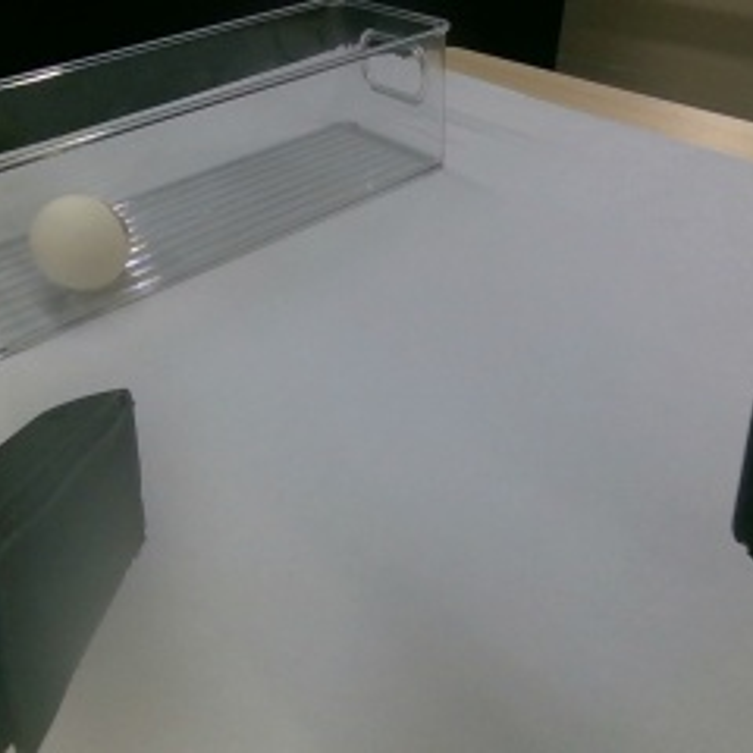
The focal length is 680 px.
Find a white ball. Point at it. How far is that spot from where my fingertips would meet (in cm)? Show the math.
Where the fingertips would meet: at (429, 415), depth ≈ 11.2 cm
White ball: at (80, 230), depth ≈ 26.9 cm
Ahead = object depth - fingertip depth = 26.9 - 11.2 = 15.7 cm
Right of the fingertips ≈ -12.6 cm
Down from the fingertips ≈ -6.4 cm
Straight-line distance = √(ahead² + right² + down²) = √(15.7² + (-12.6)² + (-6.4)²) = 21.1 cm
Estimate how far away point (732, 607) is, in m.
0.171
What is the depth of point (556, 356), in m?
0.249
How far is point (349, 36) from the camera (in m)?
0.395
